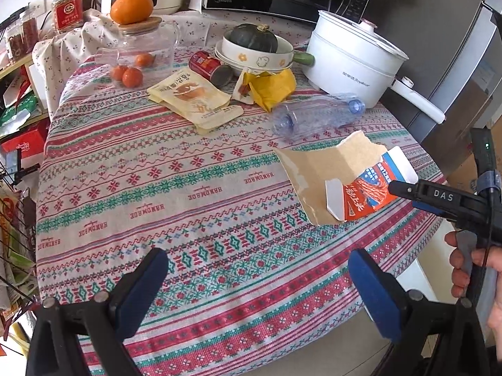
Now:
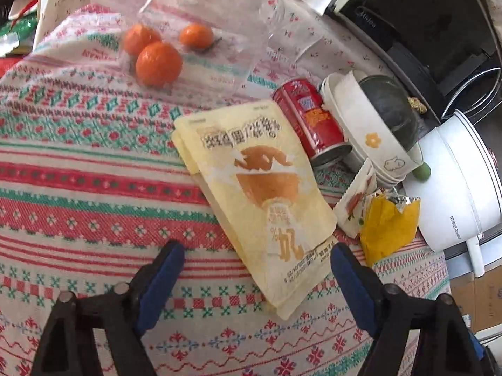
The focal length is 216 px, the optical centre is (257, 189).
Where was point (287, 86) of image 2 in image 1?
[191, 58]
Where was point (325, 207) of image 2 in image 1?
[222, 93]
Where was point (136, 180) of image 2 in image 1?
[139, 113]
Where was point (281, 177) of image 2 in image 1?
[194, 90]
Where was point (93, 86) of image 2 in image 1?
[107, 97]
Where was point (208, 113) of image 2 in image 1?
[159, 83]
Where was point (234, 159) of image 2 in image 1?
[173, 92]
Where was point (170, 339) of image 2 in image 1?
[159, 150]
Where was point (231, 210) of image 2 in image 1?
[174, 104]
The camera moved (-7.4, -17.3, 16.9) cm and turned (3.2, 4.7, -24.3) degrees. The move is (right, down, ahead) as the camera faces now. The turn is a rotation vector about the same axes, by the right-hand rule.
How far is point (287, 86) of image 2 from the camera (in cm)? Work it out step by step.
Same point in image 1: (191, 58)
Lens distortion: too large to triangulate
Estimated depth ≈ 19.2 cm
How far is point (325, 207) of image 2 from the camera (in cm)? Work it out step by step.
Same point in image 1: (222, 93)
Lens distortion: too large to triangulate
Estimated depth ≈ 17.1 cm
